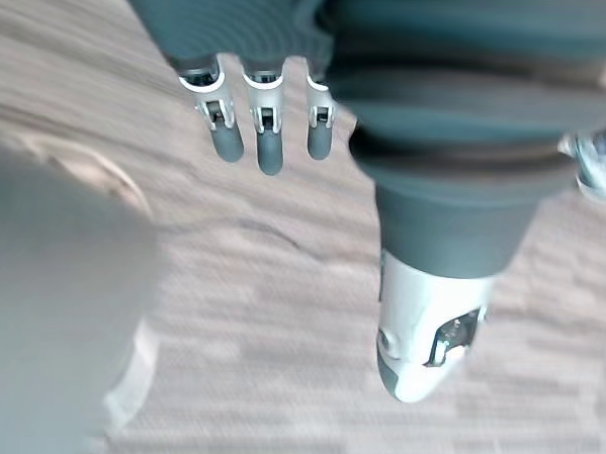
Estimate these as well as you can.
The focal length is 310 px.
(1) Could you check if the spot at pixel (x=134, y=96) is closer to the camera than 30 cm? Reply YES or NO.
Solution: NO
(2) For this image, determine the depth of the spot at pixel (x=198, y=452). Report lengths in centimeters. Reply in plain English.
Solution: Relative to the camera, the spot at pixel (x=198, y=452) sits at a depth of 56.3 cm.
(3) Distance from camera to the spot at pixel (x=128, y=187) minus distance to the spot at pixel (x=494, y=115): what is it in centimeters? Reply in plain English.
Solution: With the spot at pixel (x=494, y=115) set to zero depth, the spot at pixel (x=128, y=187) sits at 46.6 cm.
